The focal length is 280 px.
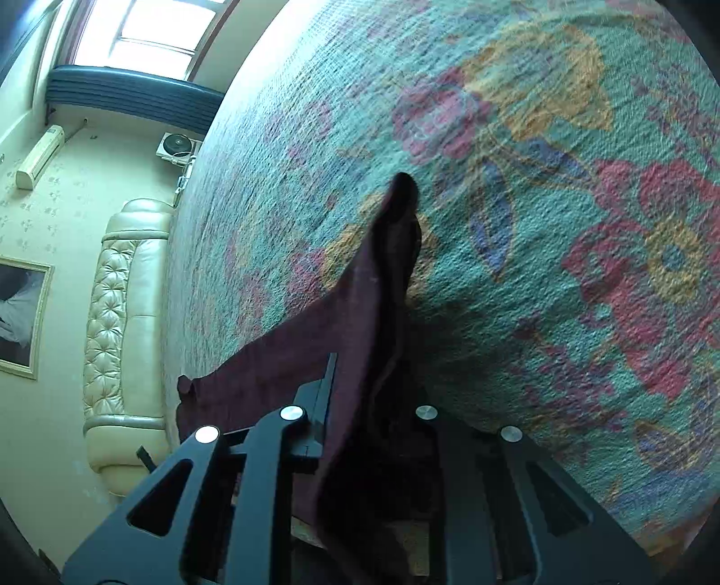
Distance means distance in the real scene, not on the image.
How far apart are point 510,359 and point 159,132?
3547 millimetres

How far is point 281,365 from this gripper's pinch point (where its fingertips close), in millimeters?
82

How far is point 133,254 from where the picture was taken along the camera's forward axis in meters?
1.38

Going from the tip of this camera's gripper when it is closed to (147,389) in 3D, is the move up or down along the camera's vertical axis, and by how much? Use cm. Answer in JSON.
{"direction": "down", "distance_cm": 50.3}

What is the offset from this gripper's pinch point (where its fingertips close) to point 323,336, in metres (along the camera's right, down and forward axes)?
(-0.024, -0.011, 0.025)

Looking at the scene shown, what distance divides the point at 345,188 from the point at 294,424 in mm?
131

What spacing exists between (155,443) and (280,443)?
1.58 m

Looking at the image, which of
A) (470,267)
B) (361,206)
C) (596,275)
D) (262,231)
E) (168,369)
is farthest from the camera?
(168,369)

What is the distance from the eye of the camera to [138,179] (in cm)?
183.9

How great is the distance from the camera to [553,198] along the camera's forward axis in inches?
2.93

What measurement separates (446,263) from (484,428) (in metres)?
0.07

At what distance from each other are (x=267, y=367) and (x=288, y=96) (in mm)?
293

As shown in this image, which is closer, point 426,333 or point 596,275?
point 596,275

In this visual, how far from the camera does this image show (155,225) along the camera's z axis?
1.53 meters

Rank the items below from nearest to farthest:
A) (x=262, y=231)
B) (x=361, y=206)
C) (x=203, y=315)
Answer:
1. (x=361, y=206)
2. (x=262, y=231)
3. (x=203, y=315)

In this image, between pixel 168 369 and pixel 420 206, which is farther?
pixel 168 369

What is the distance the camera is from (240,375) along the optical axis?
23.4 centimetres

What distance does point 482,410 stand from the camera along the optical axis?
87mm

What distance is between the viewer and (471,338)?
9.5 centimetres

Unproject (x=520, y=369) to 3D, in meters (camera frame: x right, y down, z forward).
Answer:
(0.053, 0.027, 0.080)

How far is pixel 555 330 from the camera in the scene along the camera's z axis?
0.07 m

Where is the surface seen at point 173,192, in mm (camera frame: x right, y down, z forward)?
(-1793, -922, 2039)

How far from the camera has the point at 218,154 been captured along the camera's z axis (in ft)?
1.82

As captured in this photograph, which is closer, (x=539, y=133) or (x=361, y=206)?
(x=539, y=133)

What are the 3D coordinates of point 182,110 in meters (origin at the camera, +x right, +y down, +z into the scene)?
(-1.878, -1.868, 1.930)

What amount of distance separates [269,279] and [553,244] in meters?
0.20

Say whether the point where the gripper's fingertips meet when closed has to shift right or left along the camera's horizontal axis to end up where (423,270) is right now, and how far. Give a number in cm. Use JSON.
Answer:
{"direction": "right", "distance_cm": 2.4}
